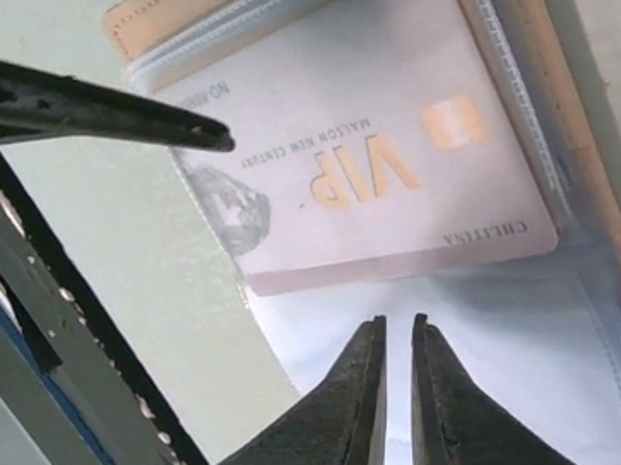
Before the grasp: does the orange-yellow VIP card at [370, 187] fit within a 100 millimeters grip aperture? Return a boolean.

true

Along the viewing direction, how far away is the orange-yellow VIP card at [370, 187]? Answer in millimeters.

approximately 150 millimeters

